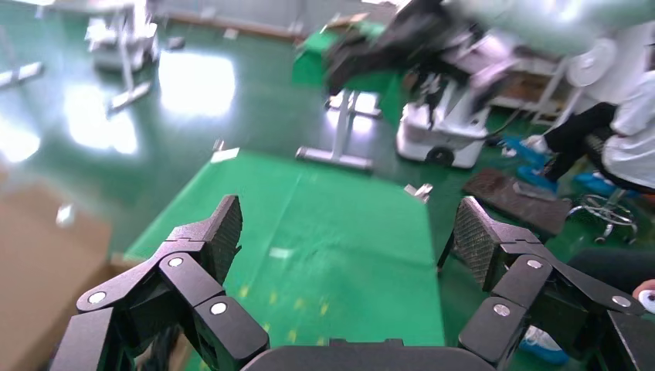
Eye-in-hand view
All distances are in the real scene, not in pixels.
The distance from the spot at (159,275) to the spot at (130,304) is 1.3 cm.
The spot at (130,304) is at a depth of 9.3 cm.
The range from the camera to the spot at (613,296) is 9.3 cm.
